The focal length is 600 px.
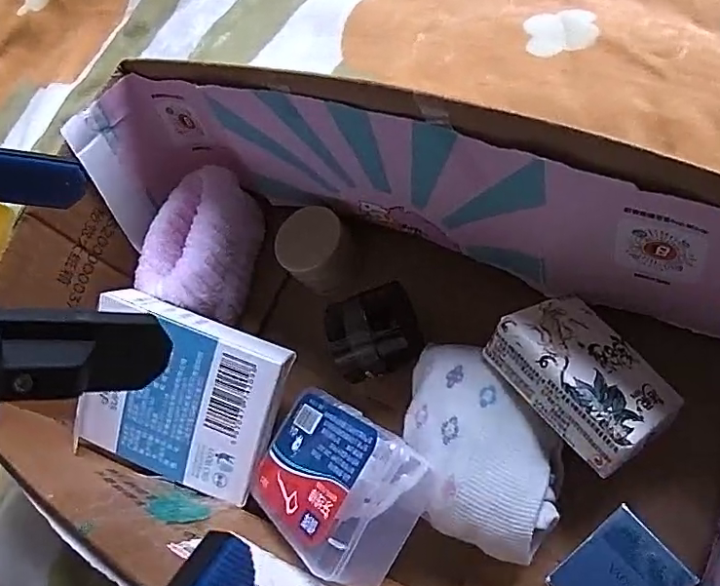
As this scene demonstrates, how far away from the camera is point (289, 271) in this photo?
10.11 inches

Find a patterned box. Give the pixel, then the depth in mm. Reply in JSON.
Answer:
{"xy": [585, 379], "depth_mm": 174}

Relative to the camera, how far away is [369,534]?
170 mm

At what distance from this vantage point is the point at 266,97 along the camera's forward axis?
218 millimetres

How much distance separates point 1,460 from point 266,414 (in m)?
0.106

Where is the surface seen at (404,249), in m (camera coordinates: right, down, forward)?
(0.019, -0.019, 0.255)

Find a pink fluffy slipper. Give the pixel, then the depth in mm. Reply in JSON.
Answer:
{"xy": [194, 245], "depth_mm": 252}

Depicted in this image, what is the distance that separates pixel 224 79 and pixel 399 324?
11.9cm

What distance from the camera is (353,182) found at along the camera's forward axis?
0.794 feet

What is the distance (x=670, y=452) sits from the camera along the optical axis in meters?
0.183

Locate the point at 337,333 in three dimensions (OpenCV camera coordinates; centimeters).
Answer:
(-0.9, 1.5, 22.9)

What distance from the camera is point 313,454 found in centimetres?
20.1

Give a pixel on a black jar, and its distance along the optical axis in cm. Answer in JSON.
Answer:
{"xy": [365, 327], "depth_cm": 22.5}

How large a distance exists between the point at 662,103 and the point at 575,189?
12.3cm

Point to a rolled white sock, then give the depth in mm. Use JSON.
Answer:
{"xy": [487, 458], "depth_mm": 182}

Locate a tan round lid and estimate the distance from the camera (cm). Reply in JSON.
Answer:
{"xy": [313, 250], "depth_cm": 25.5}

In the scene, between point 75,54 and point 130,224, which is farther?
point 75,54

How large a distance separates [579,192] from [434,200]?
67mm

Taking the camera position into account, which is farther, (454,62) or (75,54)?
(75,54)

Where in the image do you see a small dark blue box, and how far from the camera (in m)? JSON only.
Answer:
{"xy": [624, 574], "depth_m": 0.155}

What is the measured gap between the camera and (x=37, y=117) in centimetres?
44.7

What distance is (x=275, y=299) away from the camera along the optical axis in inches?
10.74

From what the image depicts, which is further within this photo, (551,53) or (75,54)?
(75,54)
